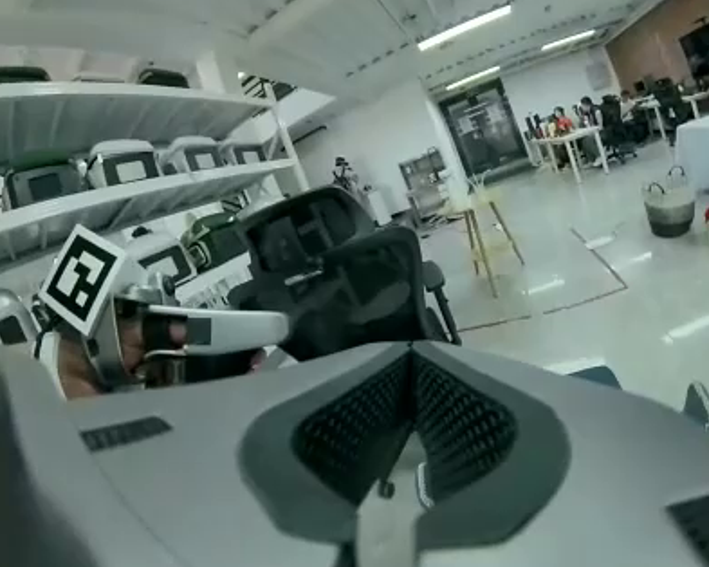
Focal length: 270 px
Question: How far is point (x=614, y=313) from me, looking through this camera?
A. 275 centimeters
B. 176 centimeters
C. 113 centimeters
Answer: C. 113 centimeters

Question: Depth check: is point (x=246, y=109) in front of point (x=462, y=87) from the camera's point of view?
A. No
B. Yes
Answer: B. Yes

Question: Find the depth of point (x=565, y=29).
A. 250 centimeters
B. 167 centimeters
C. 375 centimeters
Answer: A. 250 centimeters

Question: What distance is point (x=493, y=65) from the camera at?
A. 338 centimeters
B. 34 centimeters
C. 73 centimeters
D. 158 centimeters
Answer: A. 338 centimeters

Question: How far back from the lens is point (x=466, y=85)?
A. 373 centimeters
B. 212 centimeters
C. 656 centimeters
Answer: A. 373 centimeters

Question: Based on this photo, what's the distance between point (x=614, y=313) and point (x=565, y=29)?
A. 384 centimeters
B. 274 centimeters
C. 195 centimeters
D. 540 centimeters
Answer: D. 540 centimeters

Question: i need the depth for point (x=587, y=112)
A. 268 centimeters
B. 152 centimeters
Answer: A. 268 centimeters

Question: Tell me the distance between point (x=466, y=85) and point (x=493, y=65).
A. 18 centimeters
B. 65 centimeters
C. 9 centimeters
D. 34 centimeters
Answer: B. 65 centimeters

